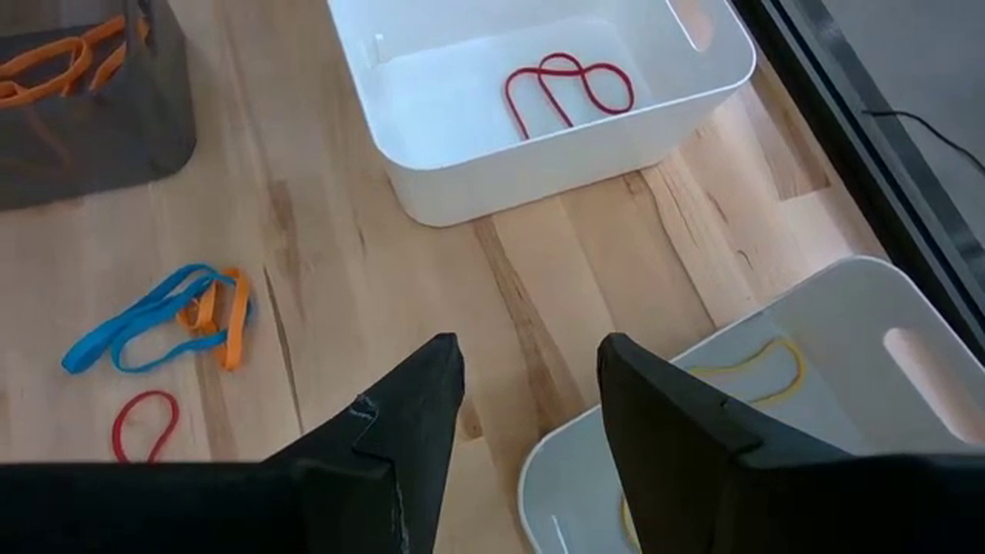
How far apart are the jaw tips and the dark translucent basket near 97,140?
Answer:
Around 25.9 centimeters to the dark translucent basket near 97,140.
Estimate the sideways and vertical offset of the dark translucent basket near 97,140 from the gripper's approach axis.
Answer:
In gripper coordinates, pointing the fingers straight at the dark translucent basket near 97,140 calls for a shift of 20.5 centimeters left and 3.1 centimeters up.
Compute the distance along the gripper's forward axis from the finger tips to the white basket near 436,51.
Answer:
Around 26.3 centimeters forward.
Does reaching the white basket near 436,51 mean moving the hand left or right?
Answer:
Hmm, left.
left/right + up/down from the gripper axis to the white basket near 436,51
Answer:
To center the white basket near 436,51 on the tool axis, the gripper moves 4.8 centimeters left and 7.7 centimeters up.
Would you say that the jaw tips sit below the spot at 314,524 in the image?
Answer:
No.
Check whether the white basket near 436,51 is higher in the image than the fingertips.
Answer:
Yes.
